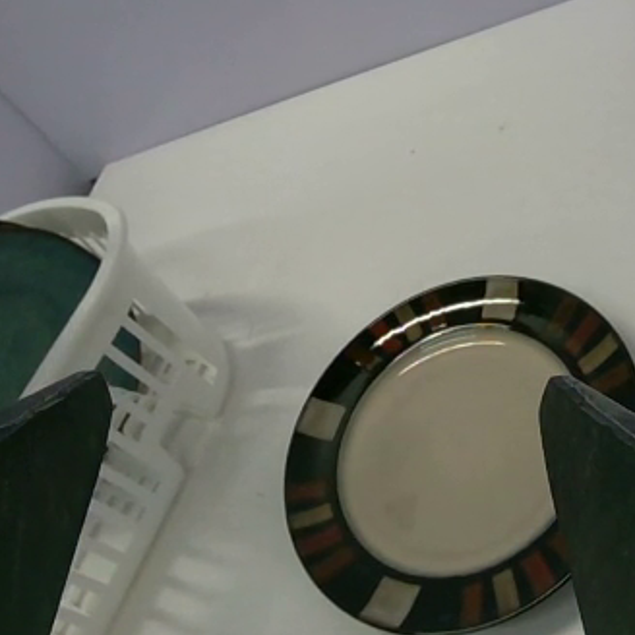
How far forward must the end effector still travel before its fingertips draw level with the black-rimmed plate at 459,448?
13.9 centimetres from the fingertips.
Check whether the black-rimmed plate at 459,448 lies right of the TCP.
Yes.
